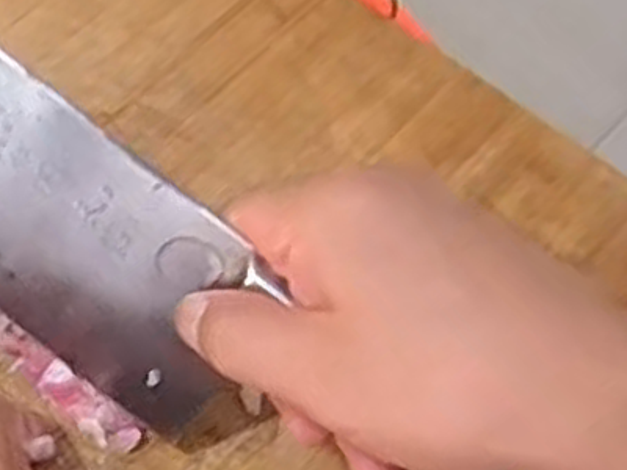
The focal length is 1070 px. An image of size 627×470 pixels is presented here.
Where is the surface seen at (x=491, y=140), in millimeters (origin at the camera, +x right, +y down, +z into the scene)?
(71, -38, 455)

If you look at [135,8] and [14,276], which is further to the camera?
[135,8]

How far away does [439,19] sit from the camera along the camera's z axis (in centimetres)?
122.6

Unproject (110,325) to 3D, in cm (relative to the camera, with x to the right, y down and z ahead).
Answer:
(-6.7, 3.0, 34.9)

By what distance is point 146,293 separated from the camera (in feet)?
1.096

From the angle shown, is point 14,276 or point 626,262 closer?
point 14,276

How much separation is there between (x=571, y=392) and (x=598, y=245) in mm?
183

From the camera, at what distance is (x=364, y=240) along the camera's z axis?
0.276 meters

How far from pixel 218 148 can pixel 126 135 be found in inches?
1.49

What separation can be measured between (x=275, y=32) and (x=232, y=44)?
0.020 m

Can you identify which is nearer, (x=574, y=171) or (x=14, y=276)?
(x=14, y=276)

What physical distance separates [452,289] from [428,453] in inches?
1.62

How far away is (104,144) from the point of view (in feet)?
1.037

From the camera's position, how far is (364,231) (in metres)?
0.276

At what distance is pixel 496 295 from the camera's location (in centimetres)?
26.6

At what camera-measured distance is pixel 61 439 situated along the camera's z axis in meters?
0.366

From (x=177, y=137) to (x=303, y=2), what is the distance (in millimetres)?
92

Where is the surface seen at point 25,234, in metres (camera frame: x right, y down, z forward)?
(-0.095, 0.000, 0.345)

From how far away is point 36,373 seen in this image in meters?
0.371

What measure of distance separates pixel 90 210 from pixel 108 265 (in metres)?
0.019

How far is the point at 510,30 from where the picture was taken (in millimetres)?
1170
